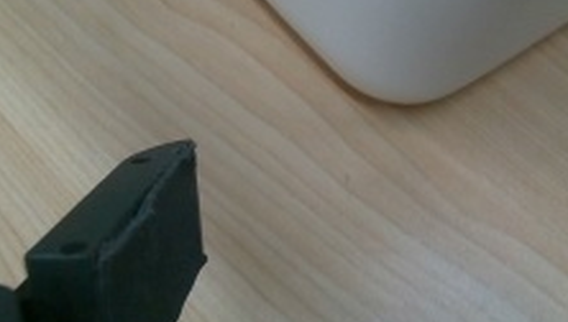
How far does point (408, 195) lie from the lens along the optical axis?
18.7cm

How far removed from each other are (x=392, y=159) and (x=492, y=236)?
0.04 meters

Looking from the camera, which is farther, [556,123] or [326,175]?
[556,123]

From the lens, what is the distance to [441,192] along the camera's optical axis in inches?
7.43

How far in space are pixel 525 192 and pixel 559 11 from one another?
73 millimetres

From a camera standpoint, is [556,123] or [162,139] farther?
[556,123]

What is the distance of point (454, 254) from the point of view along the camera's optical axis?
178mm

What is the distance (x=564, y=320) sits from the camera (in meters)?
0.17

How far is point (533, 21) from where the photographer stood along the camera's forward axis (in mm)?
192

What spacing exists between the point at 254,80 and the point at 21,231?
8.7cm

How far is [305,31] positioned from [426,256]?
8.9 cm

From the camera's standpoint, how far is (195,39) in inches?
8.26

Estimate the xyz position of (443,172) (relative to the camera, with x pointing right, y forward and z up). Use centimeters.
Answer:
(5.7, 19.3, -0.4)

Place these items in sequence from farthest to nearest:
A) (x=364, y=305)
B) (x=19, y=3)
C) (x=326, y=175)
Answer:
1. (x=19, y=3)
2. (x=326, y=175)
3. (x=364, y=305)

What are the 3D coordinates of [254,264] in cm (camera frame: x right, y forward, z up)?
(-0.8, 17.0, -3.1)

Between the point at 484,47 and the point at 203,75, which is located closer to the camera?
the point at 484,47

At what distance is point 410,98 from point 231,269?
0.08 metres

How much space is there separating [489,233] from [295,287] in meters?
0.07

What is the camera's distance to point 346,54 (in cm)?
18.8

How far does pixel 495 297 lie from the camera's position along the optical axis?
0.565 ft

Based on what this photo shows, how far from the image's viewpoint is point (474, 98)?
8.33 inches

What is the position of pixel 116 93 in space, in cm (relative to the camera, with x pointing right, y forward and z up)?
(-5.6, 19.4, 2.3)

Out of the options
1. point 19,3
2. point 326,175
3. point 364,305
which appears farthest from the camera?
point 19,3
